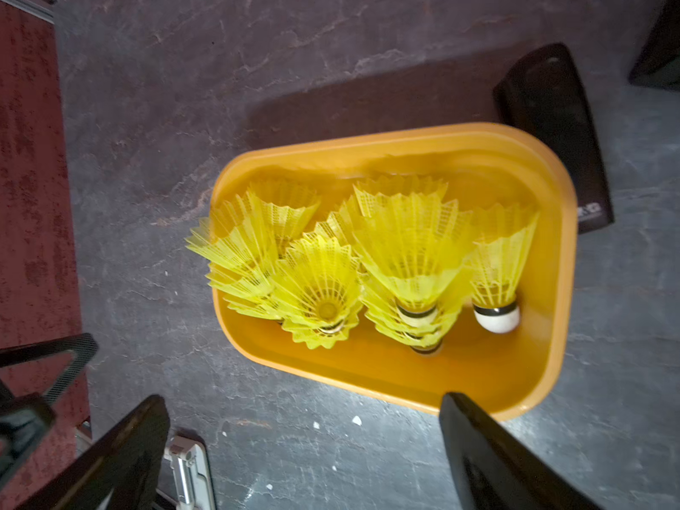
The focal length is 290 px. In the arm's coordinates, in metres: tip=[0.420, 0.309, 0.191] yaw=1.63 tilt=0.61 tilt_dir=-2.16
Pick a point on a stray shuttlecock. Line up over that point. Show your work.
Stray shuttlecock: pixel (318, 284)
Spot straight below the gripper: (382, 318)
Offset right in the image ~ -0.051 m
Offset up in the image ~ 0.013 m
Image right, in the arm's axes = (cos(yaw), sin(yaw)) = (cos(1.63), sin(1.63)) = (-0.059, 0.998)
Image up, in the arm's axes = (-sin(yaw), cos(yaw)) = (-0.998, -0.059)
Move = offset right * image right + offset up * image up = -0.051 * (-0.059, 0.998) + 0.013 * (-0.998, -0.059) = (-0.010, -0.052) m
Target = tip + move = (0.420, 0.309) + (-0.010, -0.052) = (0.410, 0.257) m
Length of the move = sqrt((-0.010)**2 + (-0.052)**2) = 0.053 m
Already lined up (within 0.02 m)? 0.053 >= 0.02, so no
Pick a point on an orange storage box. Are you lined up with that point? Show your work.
Orange storage box: pixel (496, 165)
Spot straight below the gripper: (382, 318)
Offset right in the image ~ 0.058 m
Offset up in the image ~ 0.091 m
Image right, in the arm's axes = (cos(yaw), sin(yaw)) = (cos(1.63), sin(1.63)) = (-0.059, 0.998)
Image up, in the arm's axes = (-sin(yaw), cos(yaw)) = (-0.998, -0.059)
Move = offset right * image right + offset up * image up = 0.058 * (-0.059, 0.998) + 0.091 * (-0.998, -0.059) = (-0.094, 0.053) m
Target = tip + move = (0.420, 0.309) + (-0.094, 0.053) = (0.326, 0.362) m
Length of the move = sqrt((-0.094)**2 + 0.053**2) = 0.108 m
Lined up (within 0.02 m)? 0.108 >= 0.02, so no
